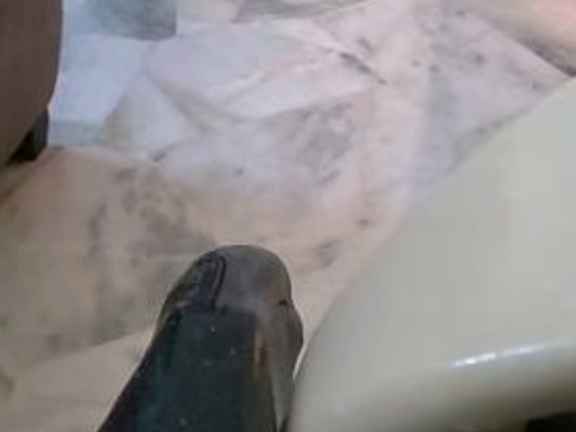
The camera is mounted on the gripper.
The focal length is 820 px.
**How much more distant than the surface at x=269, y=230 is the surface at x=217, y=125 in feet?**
Looks like 0.6 ft.

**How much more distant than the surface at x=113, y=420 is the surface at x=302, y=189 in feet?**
Looks like 3.7 ft.

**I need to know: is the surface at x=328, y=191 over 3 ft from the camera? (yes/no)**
yes

